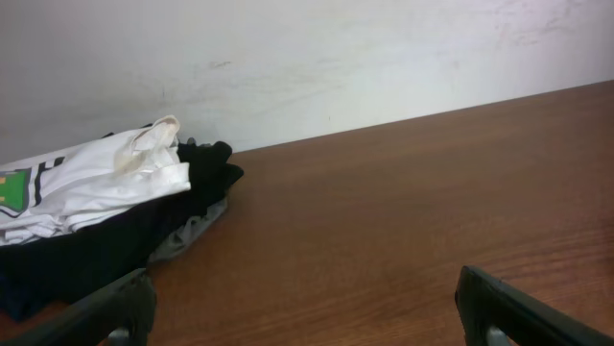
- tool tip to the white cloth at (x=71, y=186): 0.414m
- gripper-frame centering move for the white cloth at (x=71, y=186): left: 0.295m, down: 0.112m
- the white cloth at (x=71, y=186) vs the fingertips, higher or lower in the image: higher
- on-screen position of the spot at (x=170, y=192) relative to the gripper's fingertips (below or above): above
